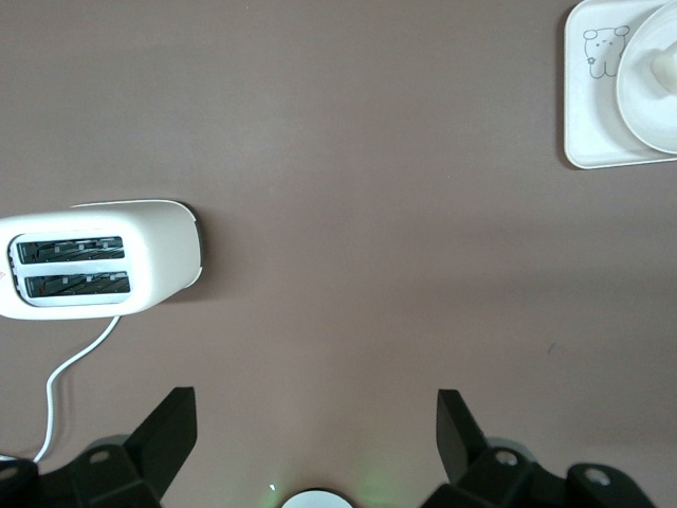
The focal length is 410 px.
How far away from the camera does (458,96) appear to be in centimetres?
57.5

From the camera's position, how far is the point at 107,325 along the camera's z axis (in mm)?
662

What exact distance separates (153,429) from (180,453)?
0.02 metres

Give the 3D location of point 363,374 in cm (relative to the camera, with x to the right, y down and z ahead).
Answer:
(3.5, 18.6, 66.1)

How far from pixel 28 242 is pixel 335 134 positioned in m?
0.41

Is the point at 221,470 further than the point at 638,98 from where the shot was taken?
Yes

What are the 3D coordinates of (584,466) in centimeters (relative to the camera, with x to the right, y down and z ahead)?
(5.9, 5.0, 9.8)

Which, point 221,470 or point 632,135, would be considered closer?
point 632,135

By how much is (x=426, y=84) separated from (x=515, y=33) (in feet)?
0.45

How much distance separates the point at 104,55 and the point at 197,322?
414 mm

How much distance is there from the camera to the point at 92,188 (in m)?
0.62

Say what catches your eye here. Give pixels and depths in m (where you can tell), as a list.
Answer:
- tray (593, 121): 0.568 m
- bun (666, 66)
- plate (642, 105): 0.562 m

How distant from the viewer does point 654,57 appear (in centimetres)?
55.1

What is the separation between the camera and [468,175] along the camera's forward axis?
1.953ft

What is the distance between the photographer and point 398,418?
0.67m

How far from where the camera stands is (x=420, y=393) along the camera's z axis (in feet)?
2.18

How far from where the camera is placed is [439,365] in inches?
25.75
